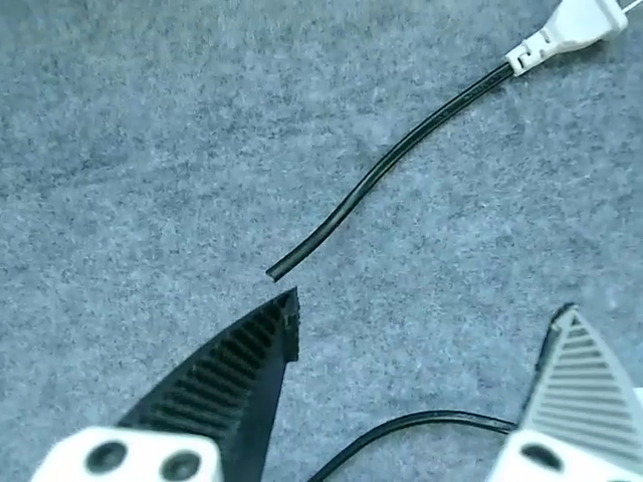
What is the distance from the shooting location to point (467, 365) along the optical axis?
0.196 m

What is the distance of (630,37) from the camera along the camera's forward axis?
169mm

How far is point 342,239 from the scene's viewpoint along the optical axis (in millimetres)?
194

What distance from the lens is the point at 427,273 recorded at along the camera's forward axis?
0.192 m

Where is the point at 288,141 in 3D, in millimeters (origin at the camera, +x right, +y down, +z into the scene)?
(-14, -43, 191)

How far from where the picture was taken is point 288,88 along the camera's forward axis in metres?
0.188

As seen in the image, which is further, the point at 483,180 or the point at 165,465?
the point at 483,180

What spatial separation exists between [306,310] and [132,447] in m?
0.130

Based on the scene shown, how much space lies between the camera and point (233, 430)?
83 mm

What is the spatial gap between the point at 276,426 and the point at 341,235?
0.312 feet

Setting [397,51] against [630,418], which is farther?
[397,51]

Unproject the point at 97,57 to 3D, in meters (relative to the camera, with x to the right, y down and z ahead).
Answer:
(-0.096, -0.080, 0.197)

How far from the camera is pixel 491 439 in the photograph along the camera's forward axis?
200 mm

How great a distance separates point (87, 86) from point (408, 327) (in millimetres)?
175

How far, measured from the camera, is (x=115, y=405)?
221 millimetres

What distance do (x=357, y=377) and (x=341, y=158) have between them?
97mm

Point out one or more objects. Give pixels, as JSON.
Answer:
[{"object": "short black cord", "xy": [388, 163]}]

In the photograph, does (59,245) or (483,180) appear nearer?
(483,180)
